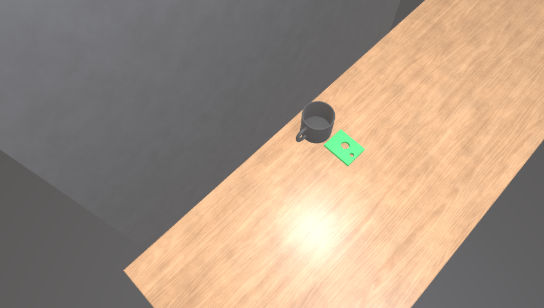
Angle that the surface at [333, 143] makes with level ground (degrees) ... 0
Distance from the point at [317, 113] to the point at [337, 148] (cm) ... 12
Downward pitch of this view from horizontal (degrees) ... 65
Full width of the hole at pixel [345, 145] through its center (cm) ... 2
